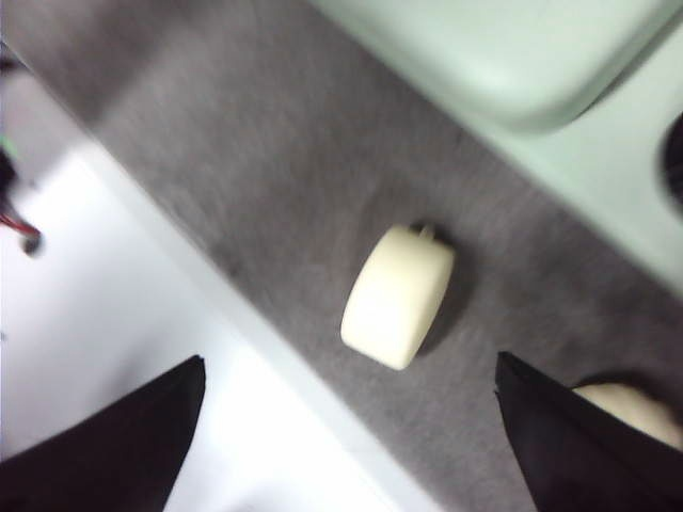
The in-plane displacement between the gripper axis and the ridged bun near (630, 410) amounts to 11 centimeters to the right and 5 centimeters down.
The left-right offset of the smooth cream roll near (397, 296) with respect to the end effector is 2 centimeters to the right.
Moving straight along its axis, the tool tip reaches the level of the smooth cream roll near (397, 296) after 8 centimeters.
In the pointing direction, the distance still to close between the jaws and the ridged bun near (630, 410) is 5 centimeters.
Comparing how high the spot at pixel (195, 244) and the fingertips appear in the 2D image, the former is higher.
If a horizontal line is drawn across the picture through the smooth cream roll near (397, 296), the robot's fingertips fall below it.
